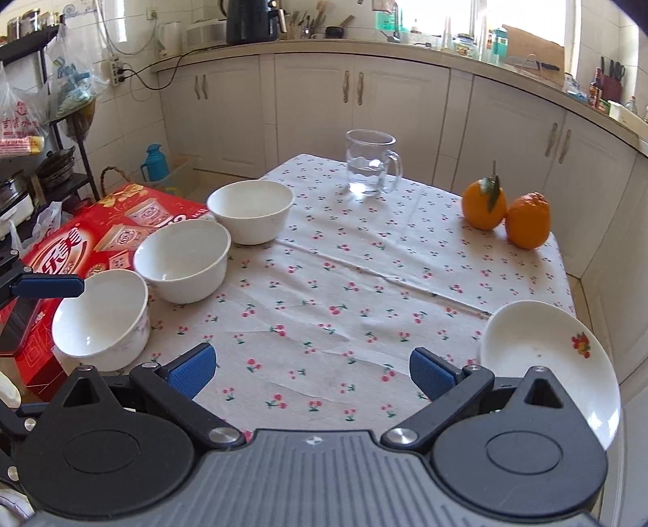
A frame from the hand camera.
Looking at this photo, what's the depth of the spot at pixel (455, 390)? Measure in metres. 0.072 m.
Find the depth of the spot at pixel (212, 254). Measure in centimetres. 33.4 cm.
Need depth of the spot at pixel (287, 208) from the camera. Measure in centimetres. 35.3 cm.
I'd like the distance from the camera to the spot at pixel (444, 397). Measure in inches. 2.8 in.
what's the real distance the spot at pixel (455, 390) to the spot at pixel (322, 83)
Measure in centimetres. 131.1 cm.
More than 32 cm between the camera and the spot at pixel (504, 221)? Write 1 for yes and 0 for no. 1
